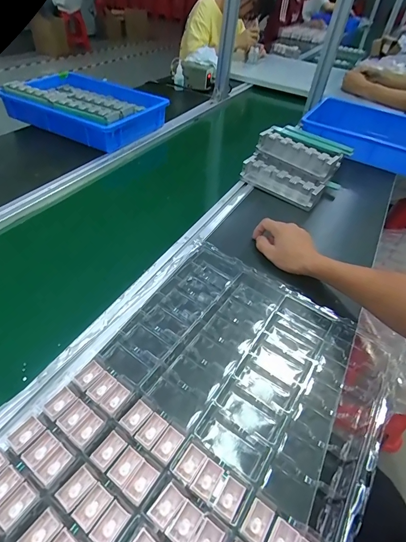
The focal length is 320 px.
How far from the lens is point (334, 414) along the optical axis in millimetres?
402

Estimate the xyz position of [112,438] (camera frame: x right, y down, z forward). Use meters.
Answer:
(-0.100, 0.183, 0.356)

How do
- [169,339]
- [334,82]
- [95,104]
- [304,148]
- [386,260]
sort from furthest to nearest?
[334,82] → [386,260] → [95,104] → [304,148] → [169,339]

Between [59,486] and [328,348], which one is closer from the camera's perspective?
[59,486]

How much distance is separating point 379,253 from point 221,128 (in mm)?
753

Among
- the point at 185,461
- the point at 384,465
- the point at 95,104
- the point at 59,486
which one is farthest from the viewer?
the point at 384,465

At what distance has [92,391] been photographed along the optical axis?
1.284 feet

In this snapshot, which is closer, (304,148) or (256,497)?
(256,497)

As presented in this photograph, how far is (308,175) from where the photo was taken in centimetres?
75.5

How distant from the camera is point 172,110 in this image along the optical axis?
1319 millimetres

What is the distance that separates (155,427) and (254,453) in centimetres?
11.5

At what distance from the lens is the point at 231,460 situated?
370 mm

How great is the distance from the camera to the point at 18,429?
349 millimetres

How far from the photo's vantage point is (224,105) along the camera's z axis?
120.2 cm

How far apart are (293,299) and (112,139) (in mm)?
629

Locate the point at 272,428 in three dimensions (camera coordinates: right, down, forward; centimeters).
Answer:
(8.3, 18.7, 39.4)

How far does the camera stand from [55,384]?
0.388 meters

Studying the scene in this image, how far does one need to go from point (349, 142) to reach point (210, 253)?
60.4cm

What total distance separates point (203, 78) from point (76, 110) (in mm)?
627

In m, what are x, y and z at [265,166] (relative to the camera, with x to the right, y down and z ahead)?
(0.148, -0.251, 0.762)

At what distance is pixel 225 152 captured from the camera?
136.6cm

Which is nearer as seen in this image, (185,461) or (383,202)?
(185,461)
